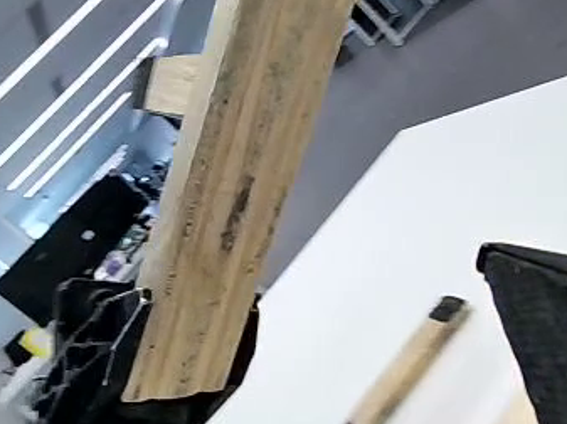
Less than 26cm between the lens and point (174, 344)? (Y/N)

Y

What depth does the camera see point (187, 283) at?

Maybe 17.0cm.

Let me check the distance from point (231, 285) to point (187, 283).

Best guess: 1.6cm.

does point (241, 365) sit closer to the lens than point (253, 187) does
(Y/N)

N

Where along the depth axis is point (231, 285), counting from the camera?

Close to 17.6cm.

Could you estimate how far point (190, 414) is from the camera?

I'd say 21.2cm.

